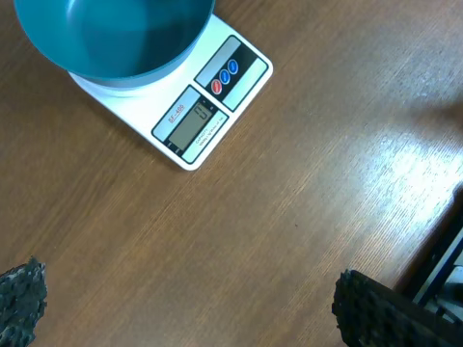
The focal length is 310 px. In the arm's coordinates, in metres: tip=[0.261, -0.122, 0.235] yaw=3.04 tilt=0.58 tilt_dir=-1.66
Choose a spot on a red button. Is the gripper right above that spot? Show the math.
Red button: pixel (217, 87)
Where the gripper would land: (195, 232)
Error right in the picture ≈ 0.021 m
Error up in the picture ≈ 0.156 m
Picture right, in the arm's axes = (cos(yaw), sin(yaw)) = (cos(3.04), sin(3.04)) = (-0.995, 0.101)
Picture up, in the arm's axes = (-sin(yaw), cos(yaw)) = (-0.101, -0.995)
Move = error right × picture right + error up × picture up = 0.021 × (-0.995, 0.101) + 0.156 × (-0.101, -0.995) = (-0.037, -0.153) m
Target = tip + move = (0.261, -0.122) + (-0.037, -0.153) = (0.224, -0.275) m
Distance to move = √((-0.037)² + (-0.153)²) = 0.157 m
Lined up (within 0.02 m)? 0.157 ≥ 0.02, so no
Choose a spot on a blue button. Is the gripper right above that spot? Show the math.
Blue button: pixel (231, 64)
Where the gripper would land: (195, 232)
Error right in the picture ≈ 0.037 m
Error up in the picture ≈ 0.182 m
Picture right, in the arm's axes = (cos(yaw), sin(yaw)) = (cos(3.04), sin(3.04)) = (-0.995, 0.101)
Picture up, in the arm's axes = (-sin(yaw), cos(yaw)) = (-0.101, -0.995)
Move = error right × picture right + error up × picture up = 0.037 × (-0.995, 0.101) + 0.182 × (-0.101, -0.995) = (-0.055, -0.177) m
Target = tip + move = (0.261, -0.122) + (-0.055, -0.177) = (0.206, -0.299) m
Distance to move = √((-0.055)² + (-0.177)²) = 0.185 m
Lined up (within 0.02 m)? 0.185 ≥ 0.02, so no
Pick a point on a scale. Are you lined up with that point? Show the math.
Scale: pixel (182, 110)
Where the gripper would land: (195, 232)
Error right in the picture ≈ -0.015 m
Error up in the picture ≈ 0.129 m
Picture right, in the arm's axes = (cos(yaw), sin(yaw)) = (cos(3.04), sin(3.04)) = (-0.995, 0.101)
Picture up, in the arm's axes = (-sin(yaw), cos(yaw)) = (-0.101, -0.995)
Move = error right × picture right + error up × picture up = -0.015 × (-0.995, 0.101) + 0.129 × (-0.101, -0.995) = (0.002, -0.130) m
Target = tip + move = (0.261, -0.122) + (0.002, -0.130) = (0.263, -0.252) m
Distance to move = √(0.002² + (-0.130)²) = 0.130 m
Lined up (within 0.02 m)? 0.130 ≥ 0.02, so no
